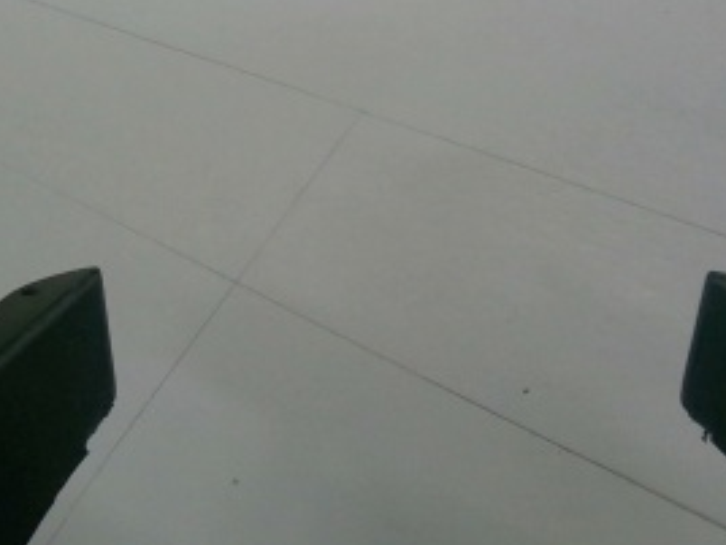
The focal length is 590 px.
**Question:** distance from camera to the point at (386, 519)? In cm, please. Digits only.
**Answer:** 17.2

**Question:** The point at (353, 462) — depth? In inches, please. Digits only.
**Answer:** 7.1

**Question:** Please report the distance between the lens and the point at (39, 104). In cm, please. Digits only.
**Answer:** 27.3

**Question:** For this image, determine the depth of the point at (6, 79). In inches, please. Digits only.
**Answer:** 11.2

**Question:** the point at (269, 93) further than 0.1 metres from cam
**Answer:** yes

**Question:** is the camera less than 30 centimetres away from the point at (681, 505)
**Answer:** yes

